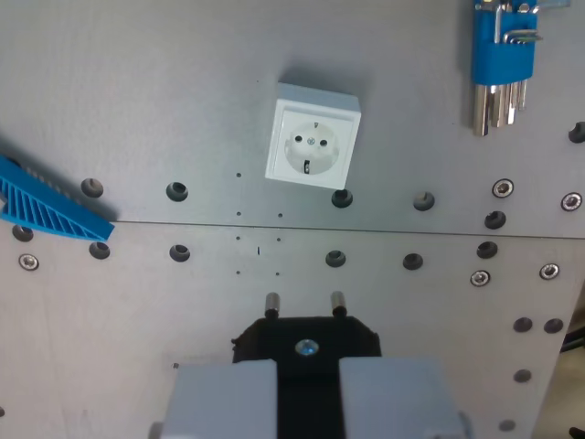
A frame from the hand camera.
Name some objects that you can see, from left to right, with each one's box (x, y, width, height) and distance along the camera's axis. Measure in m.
- blue plastic part: [0, 156, 114, 85], 0.436 m
- white power socket: [265, 83, 96, 106], 0.409 m
- blue plastic part: [472, 0, 65, 86], 0.399 m
- blue hex key set: [472, 0, 98, 136], 0.389 m

